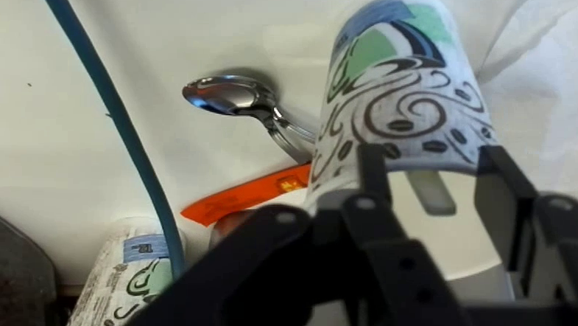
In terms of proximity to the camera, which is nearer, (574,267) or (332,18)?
(574,267)

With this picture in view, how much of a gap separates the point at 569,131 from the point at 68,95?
0.971 ft

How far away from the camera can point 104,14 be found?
271 millimetres

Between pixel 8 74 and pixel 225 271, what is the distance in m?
0.261

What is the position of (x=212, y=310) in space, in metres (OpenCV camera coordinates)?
(-0.013, 0.025, 0.095)

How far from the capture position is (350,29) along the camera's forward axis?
24.7 cm

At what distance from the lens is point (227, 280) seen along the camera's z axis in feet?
0.333

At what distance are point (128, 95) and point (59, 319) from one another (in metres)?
0.285

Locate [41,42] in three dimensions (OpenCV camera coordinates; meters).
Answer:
(-0.129, -0.063, 0.290)

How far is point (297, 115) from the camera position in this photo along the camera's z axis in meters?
0.324

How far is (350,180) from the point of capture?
0.166m

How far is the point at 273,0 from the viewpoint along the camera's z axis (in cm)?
25.7

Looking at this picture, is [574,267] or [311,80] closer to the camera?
[574,267]

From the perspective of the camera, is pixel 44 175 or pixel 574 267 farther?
pixel 44 175

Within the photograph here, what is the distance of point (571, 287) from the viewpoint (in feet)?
0.297

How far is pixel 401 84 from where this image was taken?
18.9 centimetres

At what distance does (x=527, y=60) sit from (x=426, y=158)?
0.144 m
